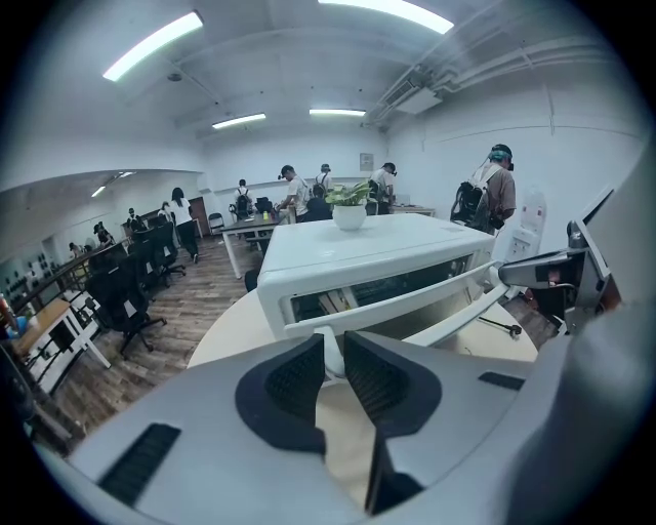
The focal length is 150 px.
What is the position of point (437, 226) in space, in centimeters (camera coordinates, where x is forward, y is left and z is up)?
(27.7, -21.8, 7.0)

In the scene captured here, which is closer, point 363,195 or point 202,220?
point 363,195

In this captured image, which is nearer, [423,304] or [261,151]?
[423,304]

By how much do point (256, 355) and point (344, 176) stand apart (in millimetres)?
4795

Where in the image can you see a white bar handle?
(410,298)

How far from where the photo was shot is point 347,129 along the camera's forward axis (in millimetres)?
3565

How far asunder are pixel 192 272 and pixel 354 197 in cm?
322.0

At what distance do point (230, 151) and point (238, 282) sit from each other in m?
3.784

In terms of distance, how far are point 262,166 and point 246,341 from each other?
456.6cm

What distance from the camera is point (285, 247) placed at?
20.2cm

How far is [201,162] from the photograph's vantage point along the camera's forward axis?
307.3cm

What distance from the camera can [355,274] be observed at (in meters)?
0.151

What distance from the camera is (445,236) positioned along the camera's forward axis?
0.716 ft

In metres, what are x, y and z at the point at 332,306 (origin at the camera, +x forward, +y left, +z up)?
(0.287, -0.004, -0.087)

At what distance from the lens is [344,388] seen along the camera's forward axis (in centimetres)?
25.7

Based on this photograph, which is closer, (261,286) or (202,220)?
(261,286)

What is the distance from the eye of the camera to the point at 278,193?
4020 millimetres

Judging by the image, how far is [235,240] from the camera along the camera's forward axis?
3.728 m
